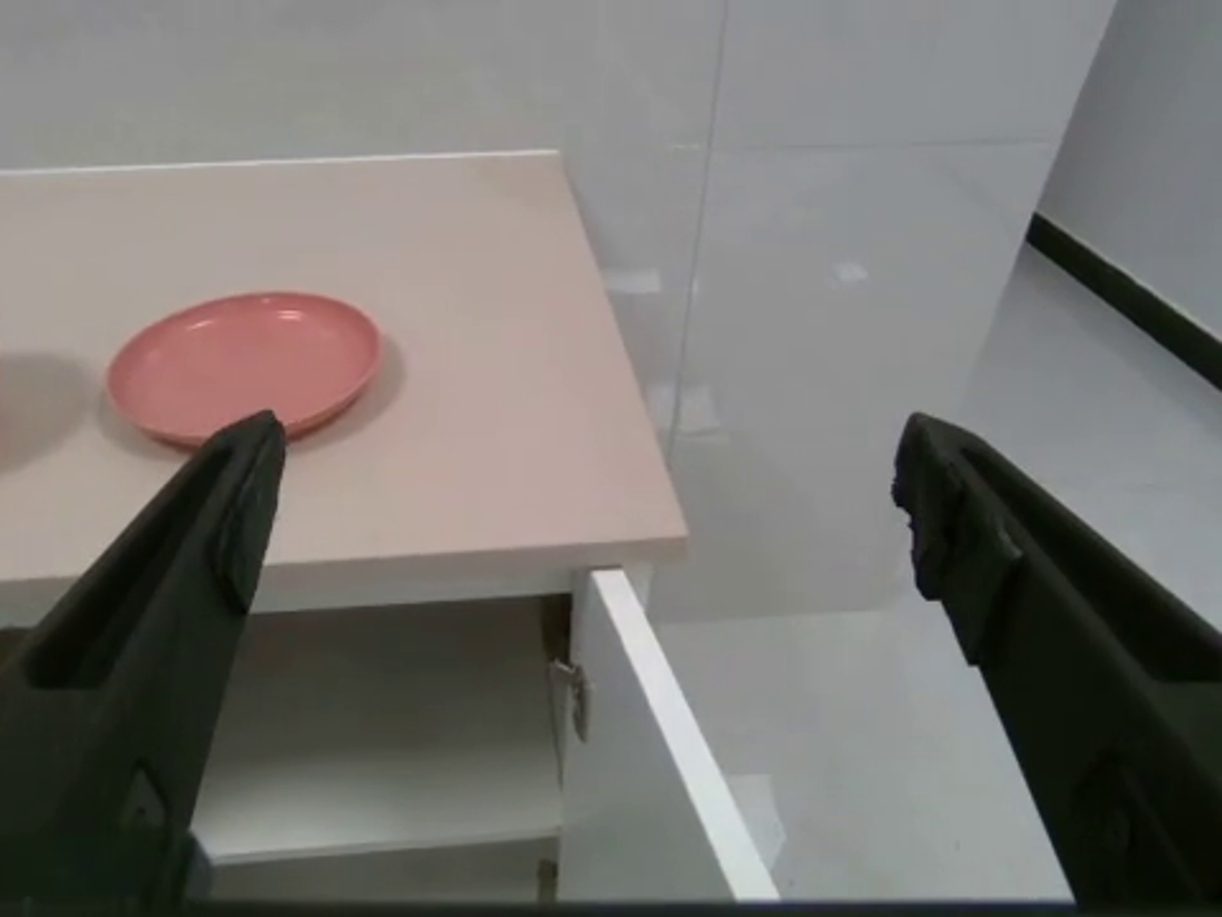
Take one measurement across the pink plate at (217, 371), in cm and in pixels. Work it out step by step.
True size ≈ 16.9 cm
Endpoints: (105, 382), (381, 356)
Size in the image = sqrt((381 - 105)^2 + (382 - 356)^2) = 277 px
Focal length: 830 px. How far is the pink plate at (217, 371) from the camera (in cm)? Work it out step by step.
Depth = focal length * true size / size in the image = 830 * 16.9 / 277 = 50.6 cm
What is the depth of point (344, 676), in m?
0.78
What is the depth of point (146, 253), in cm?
68.2
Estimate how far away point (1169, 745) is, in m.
0.07
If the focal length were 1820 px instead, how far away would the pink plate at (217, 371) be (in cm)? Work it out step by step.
Depth = focal length * true size / size in the image = 1820 * 16.9 / 277 = 111.0 cm
